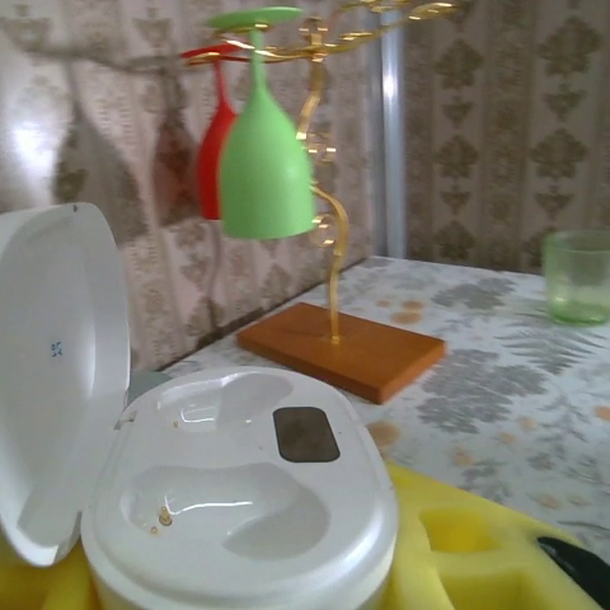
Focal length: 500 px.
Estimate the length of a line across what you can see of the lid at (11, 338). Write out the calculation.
True size ≈ 3.9 cm
Edge pixels: (11, 212), (11, 559)
Size in the image = 559 − 212 = 347 px
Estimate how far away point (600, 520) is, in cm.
31.6
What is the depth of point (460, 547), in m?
0.067
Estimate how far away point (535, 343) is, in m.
0.529
